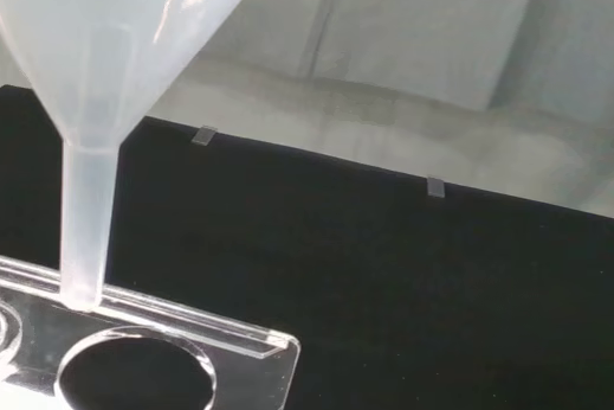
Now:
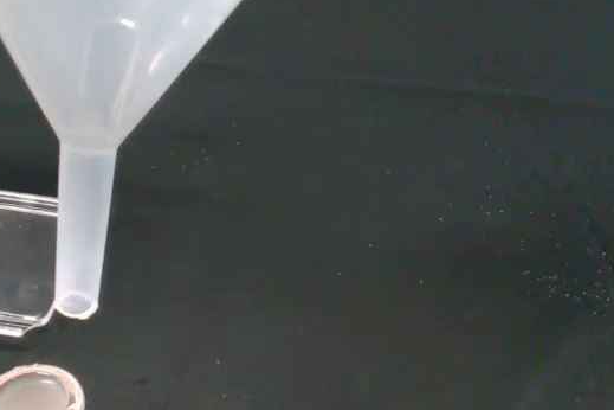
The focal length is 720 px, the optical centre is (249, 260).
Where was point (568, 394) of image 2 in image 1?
out of view
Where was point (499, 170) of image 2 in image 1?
out of view
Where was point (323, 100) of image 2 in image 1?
out of view
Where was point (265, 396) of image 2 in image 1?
out of view
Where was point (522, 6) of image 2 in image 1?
out of view
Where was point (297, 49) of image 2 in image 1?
[442, 335]
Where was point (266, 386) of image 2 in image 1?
out of view
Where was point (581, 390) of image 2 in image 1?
out of view
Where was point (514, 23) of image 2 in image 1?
out of view
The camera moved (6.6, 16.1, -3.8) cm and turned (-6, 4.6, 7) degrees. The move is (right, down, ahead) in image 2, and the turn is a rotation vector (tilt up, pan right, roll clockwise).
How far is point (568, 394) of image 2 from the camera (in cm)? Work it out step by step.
Match in image 1: out of view, so can't triangulate
Depth by eye: about 33.5 cm
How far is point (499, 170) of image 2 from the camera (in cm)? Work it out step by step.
Match in image 1: out of view, so can't triangulate
Depth by eye: about 48.5 cm
